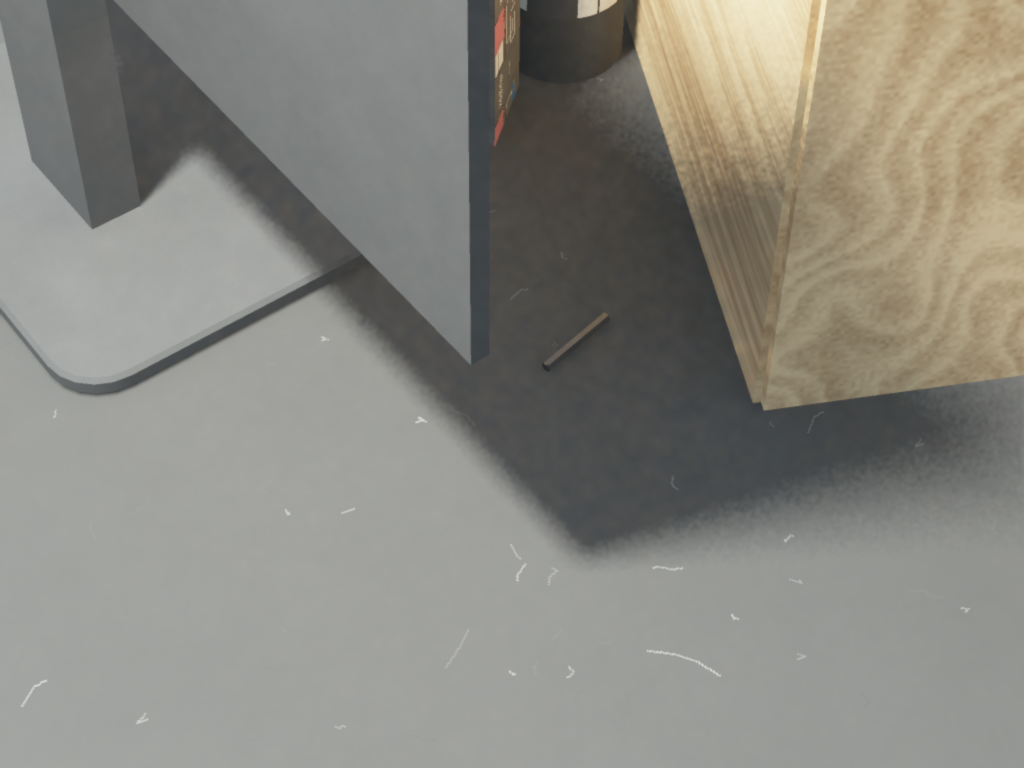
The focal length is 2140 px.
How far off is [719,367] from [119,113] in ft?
0.915

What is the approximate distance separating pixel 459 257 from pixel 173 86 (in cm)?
35.1

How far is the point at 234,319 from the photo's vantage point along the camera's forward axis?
3.019 ft

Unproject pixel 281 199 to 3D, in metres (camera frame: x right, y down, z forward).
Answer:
(-0.104, -0.083, 0.965)

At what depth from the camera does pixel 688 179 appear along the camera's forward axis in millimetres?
970

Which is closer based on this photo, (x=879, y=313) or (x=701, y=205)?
(x=879, y=313)

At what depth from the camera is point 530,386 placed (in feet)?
2.980

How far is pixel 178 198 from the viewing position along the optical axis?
3.167ft

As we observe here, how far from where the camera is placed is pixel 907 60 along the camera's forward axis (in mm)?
762

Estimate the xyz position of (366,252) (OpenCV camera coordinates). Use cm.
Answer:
(-5.3, -4.7, 77.4)

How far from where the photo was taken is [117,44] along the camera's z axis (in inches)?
40.67

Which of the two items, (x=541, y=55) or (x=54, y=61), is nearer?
(x=54, y=61)

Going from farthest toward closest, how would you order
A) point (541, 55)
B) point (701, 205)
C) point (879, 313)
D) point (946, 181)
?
point (541, 55)
point (701, 205)
point (879, 313)
point (946, 181)

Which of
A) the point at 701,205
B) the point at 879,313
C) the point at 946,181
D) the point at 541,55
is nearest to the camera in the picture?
the point at 946,181

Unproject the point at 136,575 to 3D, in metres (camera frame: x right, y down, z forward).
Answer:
(-0.148, 0.075, 0.843)

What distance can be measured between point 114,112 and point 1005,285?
0.380 m

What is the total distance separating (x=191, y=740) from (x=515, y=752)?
120mm

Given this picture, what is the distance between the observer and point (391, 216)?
0.740m

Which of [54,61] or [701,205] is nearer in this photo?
[54,61]

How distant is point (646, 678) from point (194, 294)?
0.266m

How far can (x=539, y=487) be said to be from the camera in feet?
2.865

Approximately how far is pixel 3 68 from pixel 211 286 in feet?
0.590

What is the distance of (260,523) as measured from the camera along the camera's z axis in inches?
33.87
